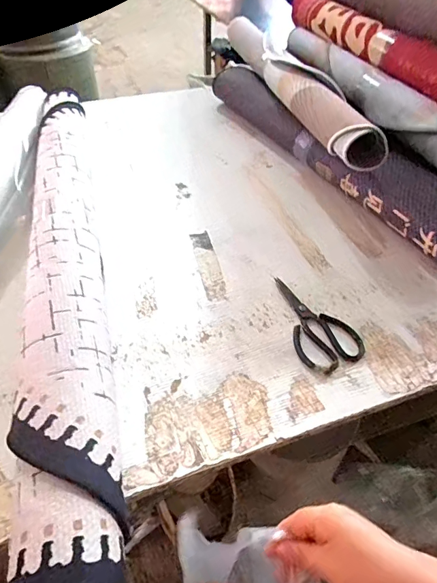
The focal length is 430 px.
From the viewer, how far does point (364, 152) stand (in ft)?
2.557

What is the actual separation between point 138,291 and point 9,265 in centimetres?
25.8

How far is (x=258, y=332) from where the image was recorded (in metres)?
0.715

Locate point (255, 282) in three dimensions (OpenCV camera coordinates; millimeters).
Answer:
(69, -16, 793)

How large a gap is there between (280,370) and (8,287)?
20.14 inches

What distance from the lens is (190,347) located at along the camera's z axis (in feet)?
2.278

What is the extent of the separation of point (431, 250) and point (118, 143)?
2.657 ft

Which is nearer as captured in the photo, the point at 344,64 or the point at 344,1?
the point at 344,64

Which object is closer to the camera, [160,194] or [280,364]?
[280,364]

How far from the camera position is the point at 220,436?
59.3 centimetres

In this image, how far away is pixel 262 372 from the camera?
66.3 centimetres

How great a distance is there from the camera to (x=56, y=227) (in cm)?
73.4

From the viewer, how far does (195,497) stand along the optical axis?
1046 mm

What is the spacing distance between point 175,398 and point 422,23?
106.9cm

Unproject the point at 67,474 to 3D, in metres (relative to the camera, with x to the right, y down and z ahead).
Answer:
(-0.164, 0.198, 0.461)

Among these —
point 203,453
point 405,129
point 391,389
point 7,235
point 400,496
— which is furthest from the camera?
point 400,496

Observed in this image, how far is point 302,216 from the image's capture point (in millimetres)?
908

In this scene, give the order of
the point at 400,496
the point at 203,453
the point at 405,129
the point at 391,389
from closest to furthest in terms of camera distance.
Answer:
the point at 203,453 < the point at 391,389 < the point at 405,129 < the point at 400,496

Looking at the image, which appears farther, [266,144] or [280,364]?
[266,144]

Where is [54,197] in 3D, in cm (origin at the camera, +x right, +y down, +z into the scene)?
(-30.0, -17.3, 78.2)

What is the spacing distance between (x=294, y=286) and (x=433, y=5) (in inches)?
30.69

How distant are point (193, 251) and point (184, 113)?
2.013ft

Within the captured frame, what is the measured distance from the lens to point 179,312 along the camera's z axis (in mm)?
745
